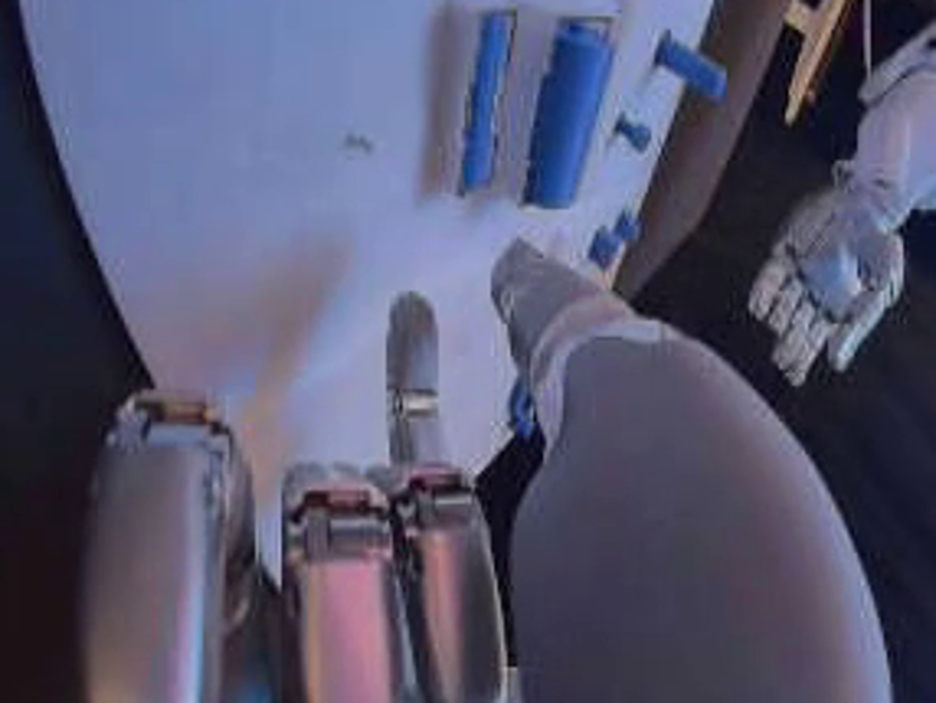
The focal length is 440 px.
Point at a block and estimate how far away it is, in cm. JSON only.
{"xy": [571, 112], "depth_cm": 15.8}
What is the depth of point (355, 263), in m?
0.15
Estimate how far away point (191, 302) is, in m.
0.10
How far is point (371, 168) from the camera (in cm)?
13.4
